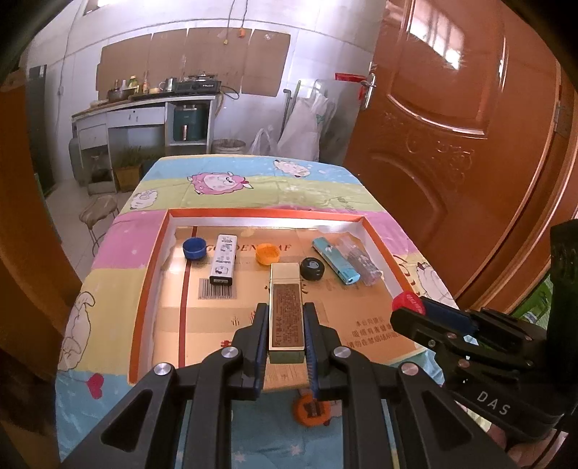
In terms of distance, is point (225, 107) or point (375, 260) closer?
point (375, 260)

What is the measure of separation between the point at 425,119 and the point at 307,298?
71.6 centimetres

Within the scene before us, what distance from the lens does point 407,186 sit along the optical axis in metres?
0.669

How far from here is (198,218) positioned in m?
0.287

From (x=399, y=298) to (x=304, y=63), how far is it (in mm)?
2166

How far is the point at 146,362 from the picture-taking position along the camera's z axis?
0.490 ft

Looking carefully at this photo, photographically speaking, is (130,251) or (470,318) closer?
(470,318)

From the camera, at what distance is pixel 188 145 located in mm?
1403

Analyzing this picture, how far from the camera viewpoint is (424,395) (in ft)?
0.173

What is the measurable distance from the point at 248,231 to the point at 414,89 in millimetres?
780

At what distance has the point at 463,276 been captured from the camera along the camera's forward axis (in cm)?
47.5

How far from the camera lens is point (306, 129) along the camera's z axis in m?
1.253

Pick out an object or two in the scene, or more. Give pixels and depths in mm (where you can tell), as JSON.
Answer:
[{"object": "blue cap", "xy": [194, 249], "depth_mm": 249}, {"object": "wooden door", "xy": [470, 144]}, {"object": "white lighter", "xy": [224, 260], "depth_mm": 242}, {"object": "light-blue lighter", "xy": [336, 261], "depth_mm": 280}, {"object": "orange-rimmed cardboard tray", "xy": [148, 274], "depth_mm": 193}, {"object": "cartoon bedsheet", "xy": [231, 180], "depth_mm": 425}]

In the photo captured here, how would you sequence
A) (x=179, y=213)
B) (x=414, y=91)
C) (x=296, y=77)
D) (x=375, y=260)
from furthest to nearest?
1. (x=296, y=77)
2. (x=414, y=91)
3. (x=375, y=260)
4. (x=179, y=213)

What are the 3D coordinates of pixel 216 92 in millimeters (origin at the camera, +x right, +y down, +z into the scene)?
(-473, -1080, 1154)

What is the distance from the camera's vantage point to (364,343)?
0.212m

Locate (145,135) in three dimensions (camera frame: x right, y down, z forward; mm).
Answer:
(-1192, -987, 1385)

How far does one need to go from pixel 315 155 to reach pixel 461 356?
4.812ft
